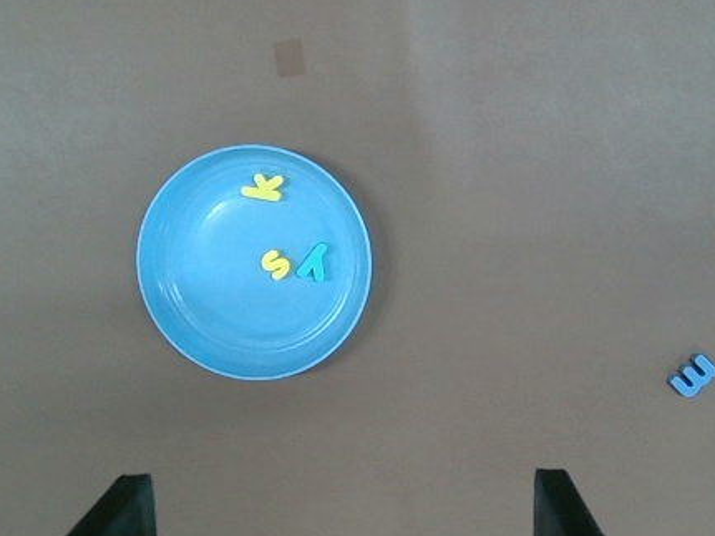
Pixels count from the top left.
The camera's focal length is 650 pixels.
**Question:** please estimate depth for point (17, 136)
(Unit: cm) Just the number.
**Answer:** 56.7

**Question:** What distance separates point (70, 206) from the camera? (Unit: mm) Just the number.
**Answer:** 573

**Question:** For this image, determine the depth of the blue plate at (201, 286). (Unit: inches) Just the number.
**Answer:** 22.4

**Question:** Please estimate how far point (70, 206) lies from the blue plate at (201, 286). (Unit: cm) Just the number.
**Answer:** 13.5

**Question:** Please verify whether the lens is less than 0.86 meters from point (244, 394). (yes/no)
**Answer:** Yes

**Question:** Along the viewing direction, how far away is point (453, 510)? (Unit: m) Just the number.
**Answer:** 0.586

